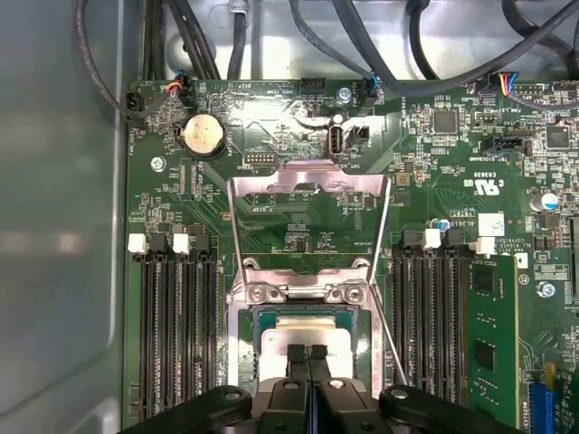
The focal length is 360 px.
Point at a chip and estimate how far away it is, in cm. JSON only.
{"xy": [445, 117], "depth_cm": 18.2}
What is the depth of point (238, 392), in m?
0.107
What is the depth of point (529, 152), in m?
0.179
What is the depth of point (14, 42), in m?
0.108
